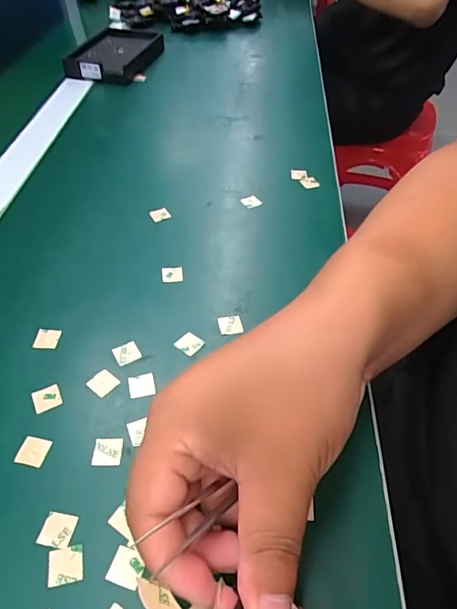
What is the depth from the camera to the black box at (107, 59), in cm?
62.9
